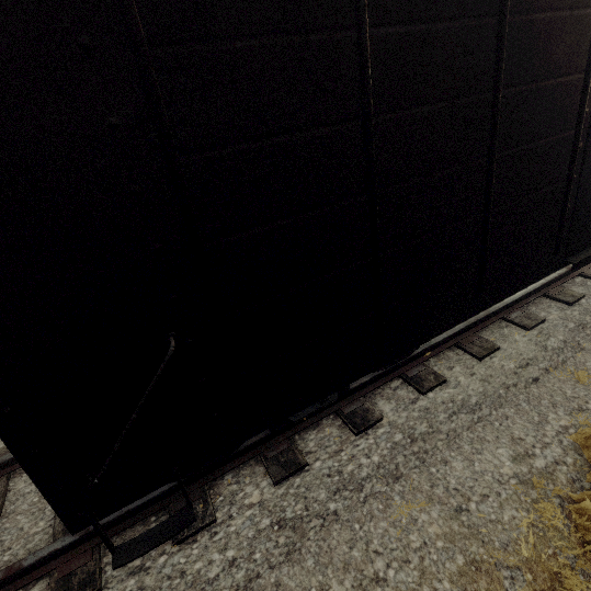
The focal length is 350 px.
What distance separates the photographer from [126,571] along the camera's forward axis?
3282mm

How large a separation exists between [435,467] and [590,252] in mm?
3251

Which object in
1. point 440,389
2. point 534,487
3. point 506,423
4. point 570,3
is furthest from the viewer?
point 440,389

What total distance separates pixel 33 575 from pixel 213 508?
1.62m

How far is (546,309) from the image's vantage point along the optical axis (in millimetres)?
5560

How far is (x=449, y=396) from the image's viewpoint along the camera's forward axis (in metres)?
4.41

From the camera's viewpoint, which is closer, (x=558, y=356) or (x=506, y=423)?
(x=506, y=423)

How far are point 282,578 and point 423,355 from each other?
3.05 m

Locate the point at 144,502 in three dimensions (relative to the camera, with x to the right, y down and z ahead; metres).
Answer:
(-1.49, 2.03, 3.58)

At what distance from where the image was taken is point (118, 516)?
11.5 ft

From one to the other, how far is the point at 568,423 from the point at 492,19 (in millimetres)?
4097

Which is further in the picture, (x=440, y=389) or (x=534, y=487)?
(x=440, y=389)

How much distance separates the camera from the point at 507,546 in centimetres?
320

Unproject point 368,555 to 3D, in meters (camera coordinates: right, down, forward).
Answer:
(0.64, 2.27, 3.23)

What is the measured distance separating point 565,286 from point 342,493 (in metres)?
5.22

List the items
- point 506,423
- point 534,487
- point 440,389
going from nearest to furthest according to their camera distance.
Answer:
1. point 534,487
2. point 506,423
3. point 440,389

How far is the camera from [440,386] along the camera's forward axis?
14.9 ft

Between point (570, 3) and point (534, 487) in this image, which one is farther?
point (534, 487)

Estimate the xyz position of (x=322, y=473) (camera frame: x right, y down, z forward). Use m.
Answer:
(0.29, 1.85, 3.80)

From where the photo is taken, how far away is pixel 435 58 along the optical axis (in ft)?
7.89

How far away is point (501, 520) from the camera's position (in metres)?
3.33

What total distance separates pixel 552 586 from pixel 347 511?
171 centimetres

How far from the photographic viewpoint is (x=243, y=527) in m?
3.46
